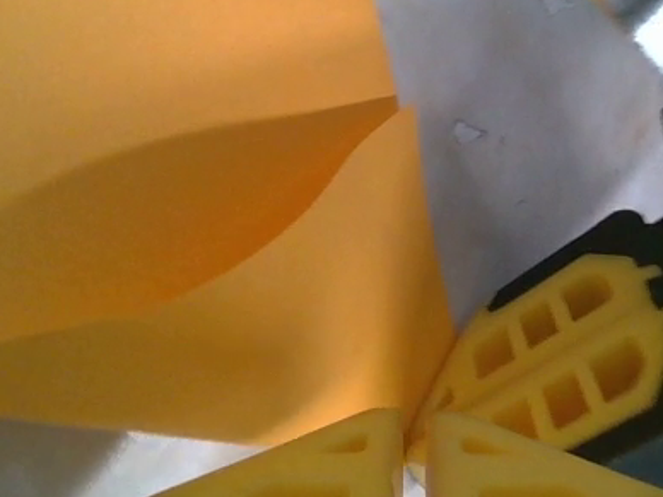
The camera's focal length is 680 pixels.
Q: Is the thin bright orange paper sheet @ x=134, y=74 higher or lower than the gripper's aim point in the wrist camera, and by what distance? (Unit: centimeters) Leave out the unit. Use signs: + is down.
A: -4.6
Q: Along the direction of approach, how far does the thin bright orange paper sheet @ x=134, y=74 lie ahead of the tips? (Unit: centimeters) Leave out the unit.
A: 2.6
Q: L/R offset to the thin bright orange paper sheet @ x=134, y=74 from the tips? (Unit: centimeters) Leave out the unit. Count left as positive.
A: +4.1
